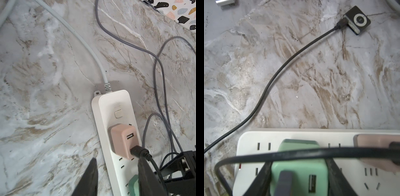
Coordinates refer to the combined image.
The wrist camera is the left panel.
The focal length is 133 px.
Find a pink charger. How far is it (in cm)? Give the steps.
Location: (123, 140)
Edges: (113, 144), (137, 139)
Apparent span = sqrt((137 - 113)^2 + (144 - 139)^2) = 25 px
Actual span ≈ 3.9 cm
Distance = focal length * actual span / apparent span = 133 * 3.9 / 25 = 20.7 cm
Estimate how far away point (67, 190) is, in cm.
19.6
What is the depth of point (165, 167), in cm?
20.0
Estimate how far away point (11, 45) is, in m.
0.188
